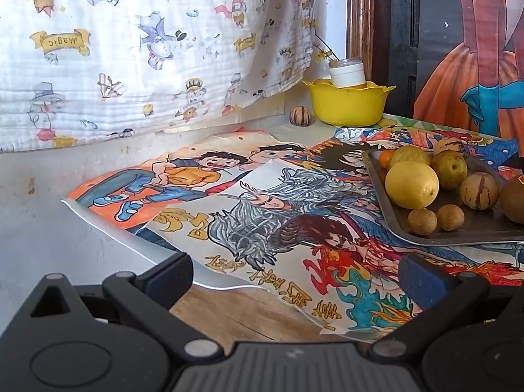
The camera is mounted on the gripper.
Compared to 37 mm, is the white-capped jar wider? yes
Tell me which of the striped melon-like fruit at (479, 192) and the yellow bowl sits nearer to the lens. striped melon-like fruit
